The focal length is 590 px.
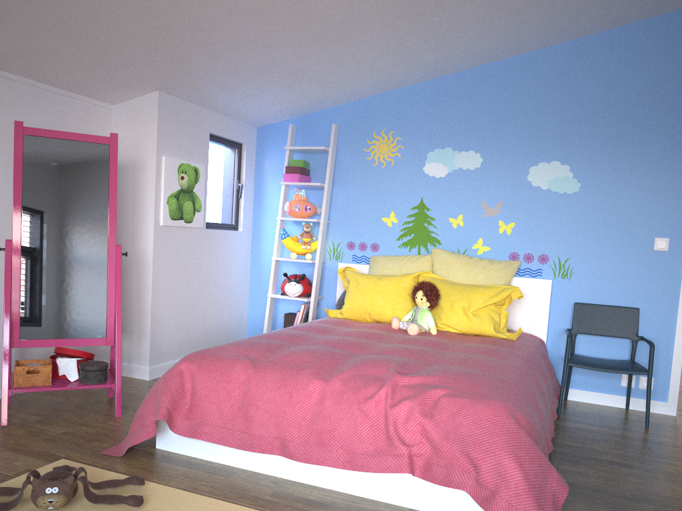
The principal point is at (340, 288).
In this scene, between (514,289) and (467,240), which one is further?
(467,240)

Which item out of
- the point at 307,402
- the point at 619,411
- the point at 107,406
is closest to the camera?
the point at 307,402

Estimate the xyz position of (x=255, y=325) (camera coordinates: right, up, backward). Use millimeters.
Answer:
(-713, -315, -4912)

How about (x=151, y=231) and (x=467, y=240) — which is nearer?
(x=151, y=231)

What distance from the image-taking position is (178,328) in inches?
161

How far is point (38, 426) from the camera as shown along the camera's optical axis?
9.37 ft

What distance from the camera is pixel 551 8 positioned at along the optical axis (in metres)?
3.35

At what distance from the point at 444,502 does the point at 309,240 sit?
2.62 metres

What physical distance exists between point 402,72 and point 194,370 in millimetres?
2553

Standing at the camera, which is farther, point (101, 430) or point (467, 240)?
point (467, 240)

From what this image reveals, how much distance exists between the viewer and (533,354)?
11.0 ft

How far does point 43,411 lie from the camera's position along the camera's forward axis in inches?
122

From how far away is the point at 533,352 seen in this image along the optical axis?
341cm

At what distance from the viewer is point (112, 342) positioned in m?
3.17

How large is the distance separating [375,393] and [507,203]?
7.48ft

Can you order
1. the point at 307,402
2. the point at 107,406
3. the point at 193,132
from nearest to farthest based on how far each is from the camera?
the point at 307,402 < the point at 107,406 < the point at 193,132

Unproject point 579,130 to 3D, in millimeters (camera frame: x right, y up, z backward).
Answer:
(1577, 1039, -3894)

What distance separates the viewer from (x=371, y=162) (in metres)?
4.45

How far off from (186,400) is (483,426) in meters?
1.26

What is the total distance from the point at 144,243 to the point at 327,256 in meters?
1.43

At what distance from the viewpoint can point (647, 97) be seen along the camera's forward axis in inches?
147

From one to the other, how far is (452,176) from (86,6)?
8.40ft

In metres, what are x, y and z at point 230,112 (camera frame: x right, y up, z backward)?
(-0.81, 1.28, -4.30)
